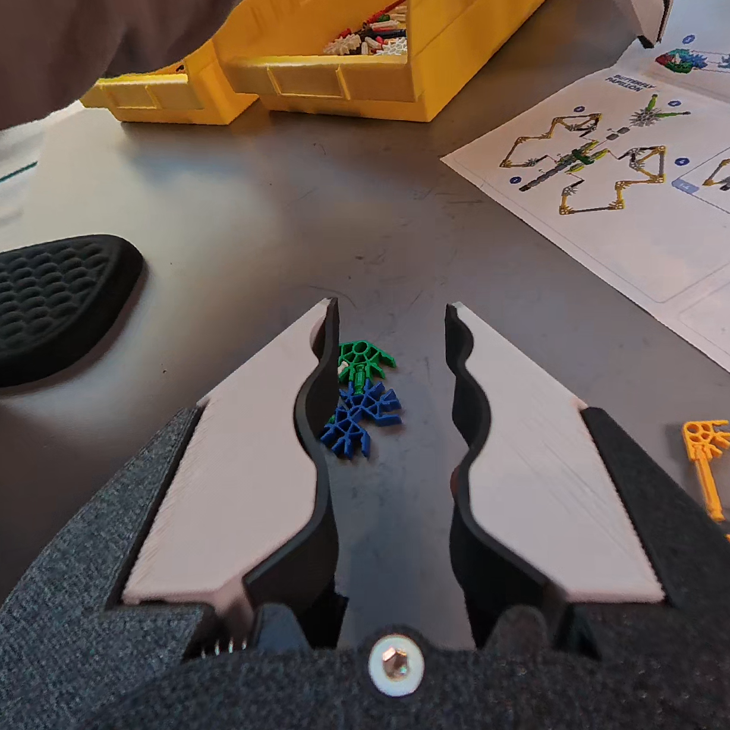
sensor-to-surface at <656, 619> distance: 0.058 metres
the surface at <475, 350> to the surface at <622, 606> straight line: 0.062 metres
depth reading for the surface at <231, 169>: 0.409 metres
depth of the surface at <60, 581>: 0.067 metres
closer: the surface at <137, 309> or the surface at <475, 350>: the surface at <475, 350>
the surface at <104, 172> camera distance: 0.486 metres
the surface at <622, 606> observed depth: 0.060 metres
